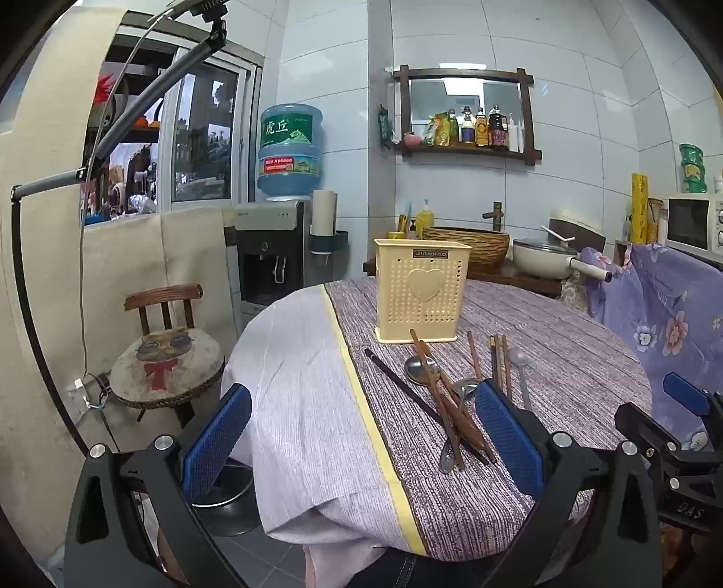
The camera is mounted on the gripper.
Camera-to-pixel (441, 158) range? Around 126 cm.
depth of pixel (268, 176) Around 94 cm.
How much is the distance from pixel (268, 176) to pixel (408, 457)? Around 104 cm.
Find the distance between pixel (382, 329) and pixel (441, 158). Around 122 cm.
